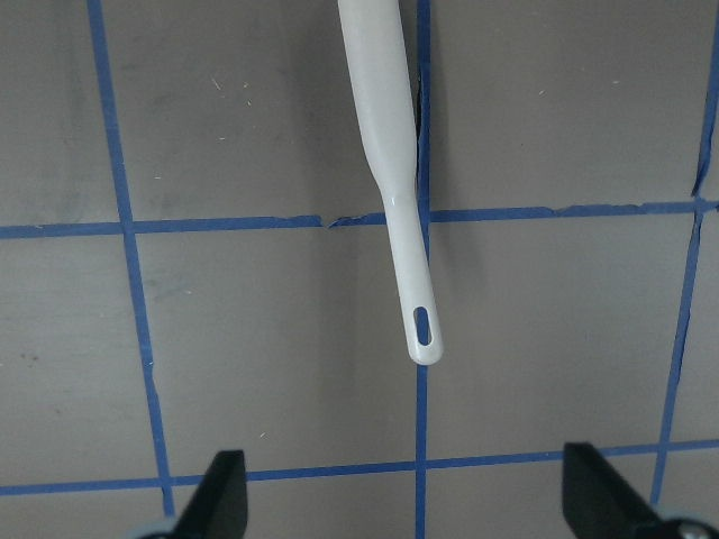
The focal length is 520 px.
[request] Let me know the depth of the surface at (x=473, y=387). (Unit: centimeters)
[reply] 47.4
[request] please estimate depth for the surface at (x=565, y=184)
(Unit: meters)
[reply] 0.426
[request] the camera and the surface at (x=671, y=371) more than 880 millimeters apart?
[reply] no
